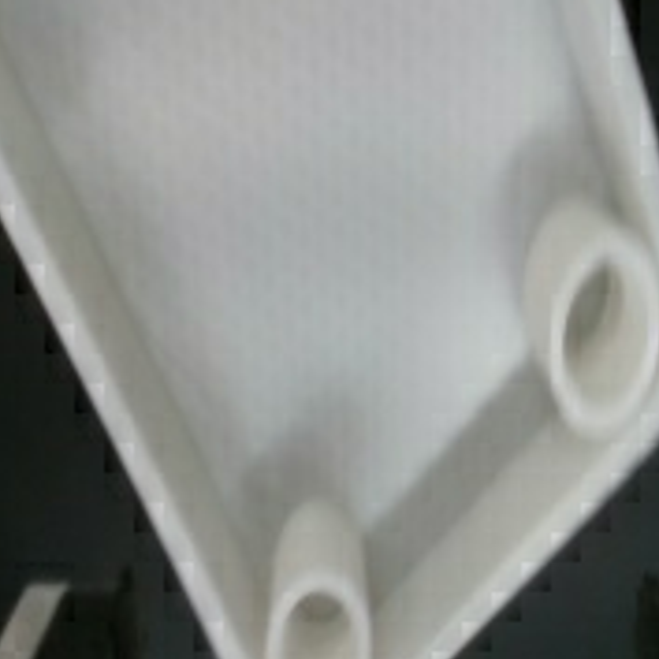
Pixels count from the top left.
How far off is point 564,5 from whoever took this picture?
17.7 centimetres from the camera.
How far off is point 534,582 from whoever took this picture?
22.0 centimetres from the camera.
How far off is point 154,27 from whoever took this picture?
17.6 centimetres from the camera.
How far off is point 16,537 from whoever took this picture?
20.7 centimetres from the camera.
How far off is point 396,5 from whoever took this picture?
17.8 centimetres from the camera.
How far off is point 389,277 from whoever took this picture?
19.3 centimetres from the camera.
